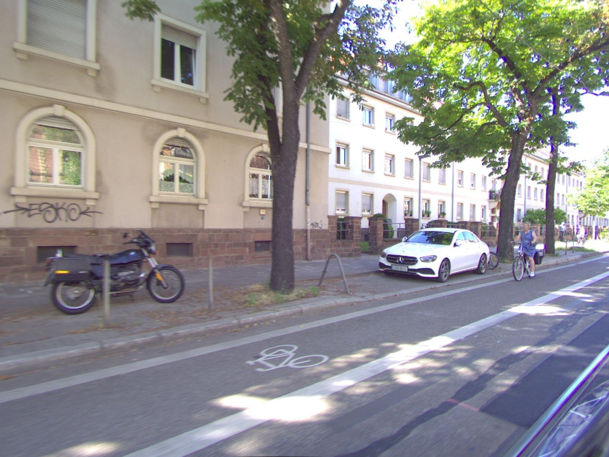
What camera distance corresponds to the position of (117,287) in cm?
591

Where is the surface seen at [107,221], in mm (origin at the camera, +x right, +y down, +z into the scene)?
(-4864, -155, 9039)

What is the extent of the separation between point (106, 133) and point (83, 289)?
4.79m

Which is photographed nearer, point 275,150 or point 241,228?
point 275,150

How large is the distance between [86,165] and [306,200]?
738 cm

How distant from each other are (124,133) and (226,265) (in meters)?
4.55

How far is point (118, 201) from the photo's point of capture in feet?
30.2

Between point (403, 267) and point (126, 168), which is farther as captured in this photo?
point (403, 267)

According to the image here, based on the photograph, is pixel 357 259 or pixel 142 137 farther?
pixel 357 259

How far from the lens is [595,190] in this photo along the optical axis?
28.7m

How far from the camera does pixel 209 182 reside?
36.1 ft

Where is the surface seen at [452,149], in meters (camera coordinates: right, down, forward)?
(6.65, -3.45, 17.53)

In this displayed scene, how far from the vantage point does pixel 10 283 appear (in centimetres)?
764

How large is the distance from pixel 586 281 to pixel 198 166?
11.3 meters

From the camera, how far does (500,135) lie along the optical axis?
15.9 m

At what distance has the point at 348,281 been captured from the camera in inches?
396

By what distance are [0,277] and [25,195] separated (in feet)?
5.66

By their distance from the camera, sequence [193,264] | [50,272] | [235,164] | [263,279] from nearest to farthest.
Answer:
[50,272] → [263,279] → [193,264] → [235,164]

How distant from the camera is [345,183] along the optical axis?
80.8 ft

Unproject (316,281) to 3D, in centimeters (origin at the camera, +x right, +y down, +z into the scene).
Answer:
(28, 131, 971)

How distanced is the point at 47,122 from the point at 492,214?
42039 millimetres

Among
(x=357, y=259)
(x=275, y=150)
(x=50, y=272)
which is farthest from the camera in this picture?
(x=357, y=259)

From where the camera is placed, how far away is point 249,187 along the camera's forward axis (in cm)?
1232
